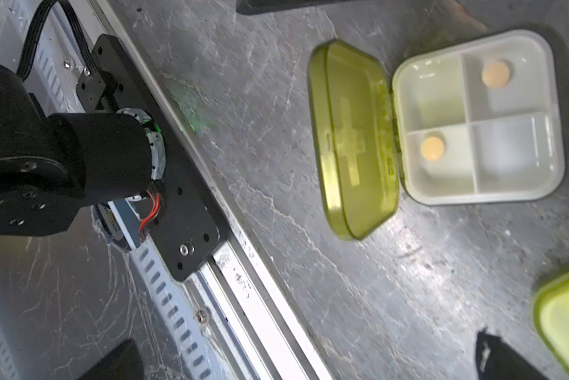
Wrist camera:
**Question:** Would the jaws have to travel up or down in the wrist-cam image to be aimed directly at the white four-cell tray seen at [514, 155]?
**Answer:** Up.

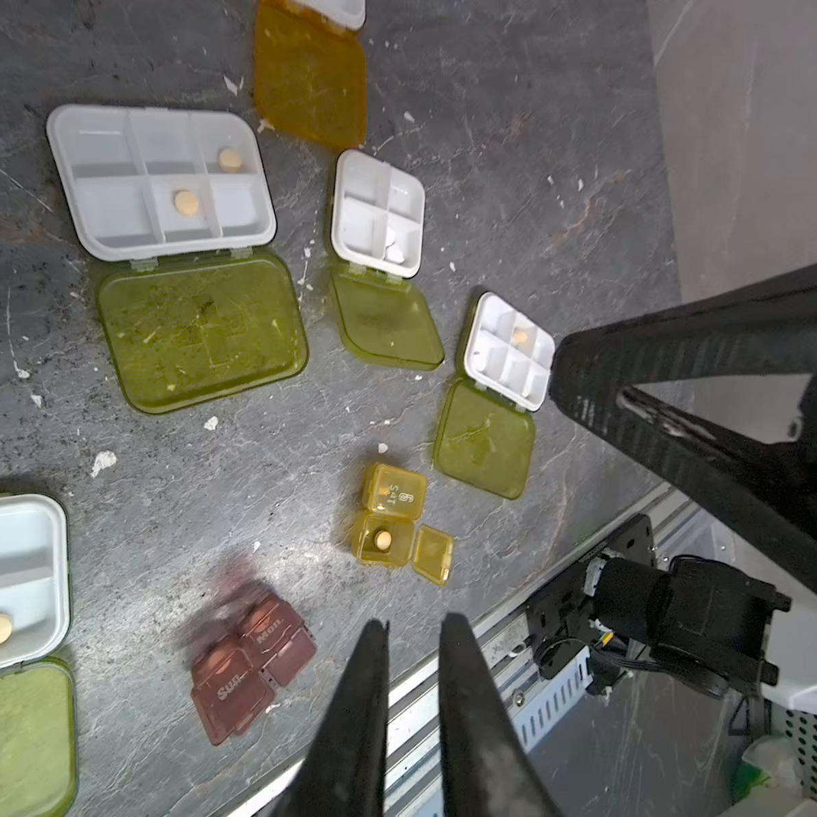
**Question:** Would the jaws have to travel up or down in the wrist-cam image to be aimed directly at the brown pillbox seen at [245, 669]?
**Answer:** Down.

